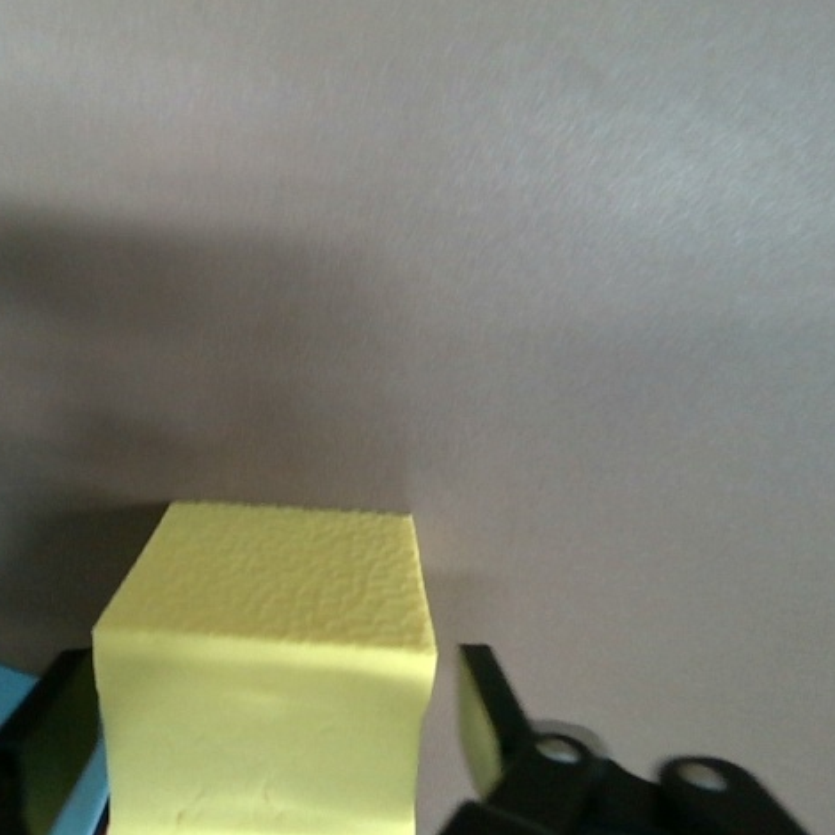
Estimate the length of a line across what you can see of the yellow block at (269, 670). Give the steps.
Physical size ≈ 5.8 cm
Opposite edges: (96, 670), (434, 670)
Apparent size = 434 − 96 = 338 px
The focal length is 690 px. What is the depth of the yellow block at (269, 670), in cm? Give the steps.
Depth = focal length × physical size / apparent size = 690 × 5.8 / 338 = 11.8 cm
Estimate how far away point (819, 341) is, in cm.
15.9
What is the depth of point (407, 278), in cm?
15.7
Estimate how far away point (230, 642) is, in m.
0.118
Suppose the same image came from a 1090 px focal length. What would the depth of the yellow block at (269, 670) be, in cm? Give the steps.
Depth = focal length × physical size / apparent size = 1090 × 5.8 / 338 = 18.7 cm
